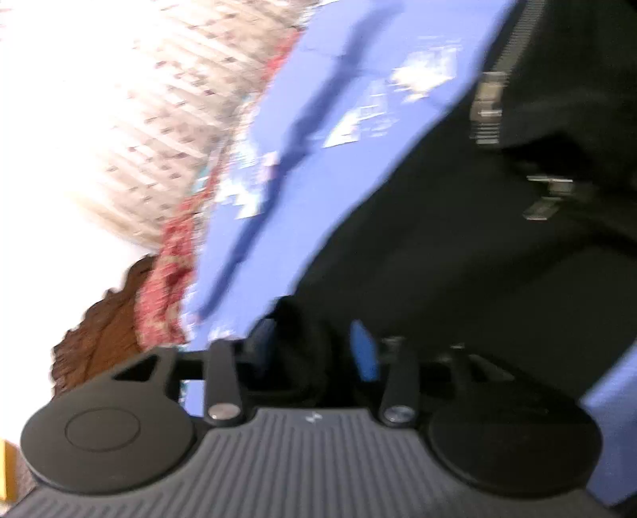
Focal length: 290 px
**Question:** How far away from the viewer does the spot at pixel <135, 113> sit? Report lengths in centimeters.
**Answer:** 114.6

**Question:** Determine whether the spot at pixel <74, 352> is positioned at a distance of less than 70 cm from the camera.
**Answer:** No.

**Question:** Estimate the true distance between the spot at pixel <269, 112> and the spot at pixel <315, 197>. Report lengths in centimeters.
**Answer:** 30.3

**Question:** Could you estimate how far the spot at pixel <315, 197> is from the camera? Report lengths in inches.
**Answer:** 20.8

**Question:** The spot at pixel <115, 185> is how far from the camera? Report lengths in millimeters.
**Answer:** 1368

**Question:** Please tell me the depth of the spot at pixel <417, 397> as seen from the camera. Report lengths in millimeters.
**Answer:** 61

